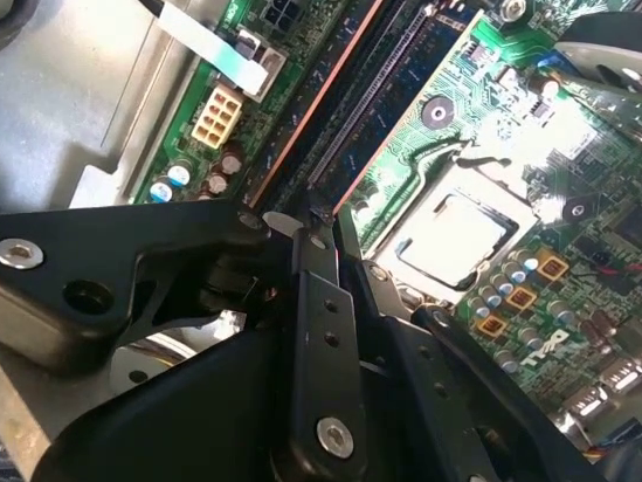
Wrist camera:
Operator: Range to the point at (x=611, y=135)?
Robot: ~7.0 inches
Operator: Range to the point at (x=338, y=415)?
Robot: ~2.7 inches
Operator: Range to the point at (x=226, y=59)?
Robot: ~5.3 inches
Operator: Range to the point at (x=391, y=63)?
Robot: ~5.9 inches
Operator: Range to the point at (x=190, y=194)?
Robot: ~6.8 inches
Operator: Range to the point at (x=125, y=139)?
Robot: ~7.1 inches
